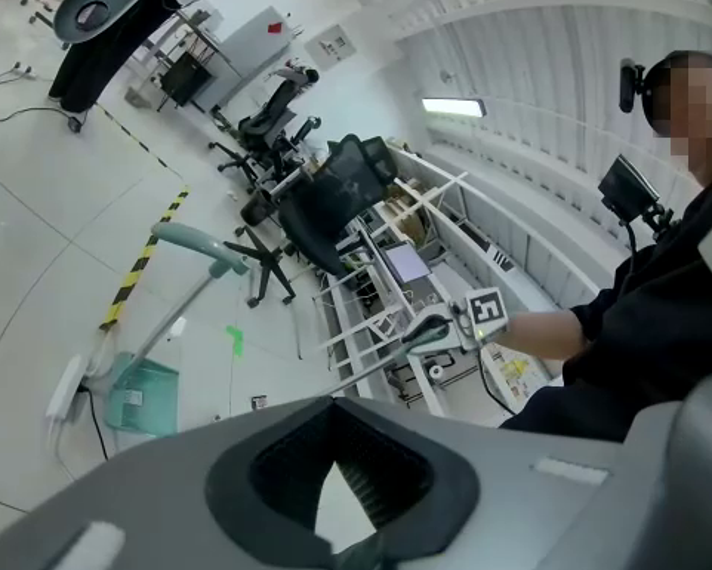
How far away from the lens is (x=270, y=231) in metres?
2.00

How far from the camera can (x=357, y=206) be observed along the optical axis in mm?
1580

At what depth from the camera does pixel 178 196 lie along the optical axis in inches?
42.86

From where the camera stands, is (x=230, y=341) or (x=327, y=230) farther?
(x=327, y=230)

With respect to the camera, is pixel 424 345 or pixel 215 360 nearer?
pixel 424 345

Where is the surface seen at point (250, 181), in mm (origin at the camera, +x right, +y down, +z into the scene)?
(-1127, -1153, 2164)

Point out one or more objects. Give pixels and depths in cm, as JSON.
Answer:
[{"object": "dustpan", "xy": [142, 394], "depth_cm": 46.5}]

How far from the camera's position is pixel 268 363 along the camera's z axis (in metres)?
1.09

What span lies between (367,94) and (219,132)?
2.34m

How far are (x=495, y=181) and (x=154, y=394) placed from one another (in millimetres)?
3877

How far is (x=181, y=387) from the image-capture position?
60.4 cm

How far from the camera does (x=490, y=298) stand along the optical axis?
1.216 ft

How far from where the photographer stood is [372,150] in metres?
1.43

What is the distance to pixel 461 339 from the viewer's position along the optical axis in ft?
1.27

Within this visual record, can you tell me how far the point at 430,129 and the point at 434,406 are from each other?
4.60 meters

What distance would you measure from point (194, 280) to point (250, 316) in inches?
14.75

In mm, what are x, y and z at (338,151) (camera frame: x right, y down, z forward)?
(-101, -874, 1342)

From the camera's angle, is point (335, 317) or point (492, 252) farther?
point (492, 252)
